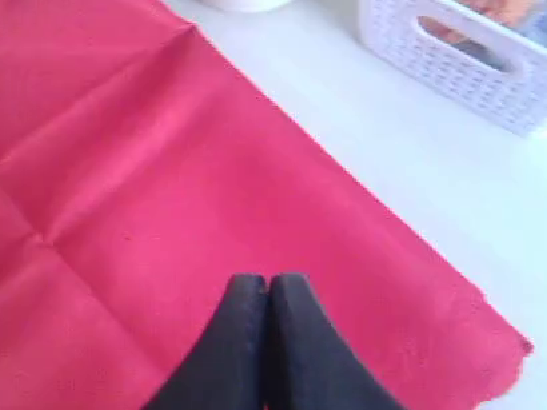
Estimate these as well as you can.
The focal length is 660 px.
Input: Report the depth value at point (155, 174). Use a full sentence.
Output: From the viewpoint of this photo, point (155, 174) is 0.362 m away.
Input: At what distance from the camera does point (12, 306) appear? Use a full sentence.
Output: Looking through the camera, point (12, 306) is about 0.344 m away.
Input: Camera-to-point (16, 28) range? Use a full sentence.
Output: Point (16, 28) lies at roughly 0.389 m from the camera.
